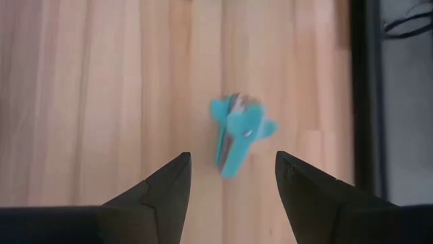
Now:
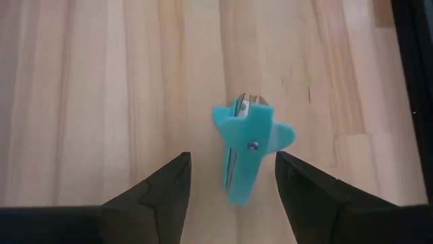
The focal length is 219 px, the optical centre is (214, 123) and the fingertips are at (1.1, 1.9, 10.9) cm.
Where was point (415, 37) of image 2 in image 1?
[360, 60]
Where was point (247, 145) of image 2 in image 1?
[241, 134]
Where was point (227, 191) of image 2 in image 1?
[220, 168]
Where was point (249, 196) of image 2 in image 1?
[237, 171]
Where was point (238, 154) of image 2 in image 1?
[234, 141]
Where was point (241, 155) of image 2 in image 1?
[236, 141]
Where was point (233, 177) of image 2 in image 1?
[227, 157]
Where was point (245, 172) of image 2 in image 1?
[237, 154]
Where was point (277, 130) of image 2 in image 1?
[264, 124]
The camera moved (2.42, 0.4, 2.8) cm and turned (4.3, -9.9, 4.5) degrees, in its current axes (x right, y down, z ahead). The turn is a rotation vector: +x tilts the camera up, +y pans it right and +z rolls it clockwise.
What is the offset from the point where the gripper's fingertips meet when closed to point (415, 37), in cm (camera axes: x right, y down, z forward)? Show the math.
Same point in image 1: (360, 60)
Lens distortion: small
With the camera's turn undone = (360, 60) rotated by (-4.3, 9.9, -4.5) degrees = (412, 56)
Disparity in y = 56 − 37 = 19 px
Pixels from centre = 56 − 123 = -67 px
Depth = (focal length × move down − pixels from centre × move ahead) / disparity = (219 × 0.4 − (-67) × 2.8) / 19 = (87.6 − (-187.6)) / 19 = 275.2 / 19 = 14.5 cm
Right of the camera = (x − centre x) × depth / focal length = (415 − 214) × 14.5 / 219 = 13.3 cm
Down from the camera = (y − centre y) × depth / focal length = (37 − 123) × 14.5 / 219 = -5.7 cm
Offset = (right, down, depth) − fingertips = (13.3, -5.7, 14.5) − (1.1, 1.9, 10.9) = (12.2, -7.6, 3.6) cm
Between the fingers? no
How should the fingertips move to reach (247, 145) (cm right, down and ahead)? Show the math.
Same point in image 1: (241, 134)
Lens distortion: small
With the camera's turn undone = (241, 134) rotated by (-4.3, 9.9, -4.5) degrees = (282, 148)
Disparity in x = 282 − 247 = 35 px
Pixels from centre = 282 − 214 = 68 px
Depth = (focal length × move right − pixels from centre × move ahead) / disparity = (219 × 2.42 − 68 × 2.8) / 35 = (529.98 − 190.4) / 35 = 339.58 / 35 = 9.7 cm
Right of the camera = (x − centre x) × depth / focal length = (247 − 214) × 9.7 / 219 = 1.5 cm
Down from the camera = (y − centre y) × depth / focal length = (145 − 123) × 9.7 / 219 = 1.0 cm
Offset = (right, down, depth) − fingertips = (1.5, 1.0, 9.7) − (1.1, 1.9, 10.9) = (0.4, -0.9, -1.2) cm
Between the fingers? maybe
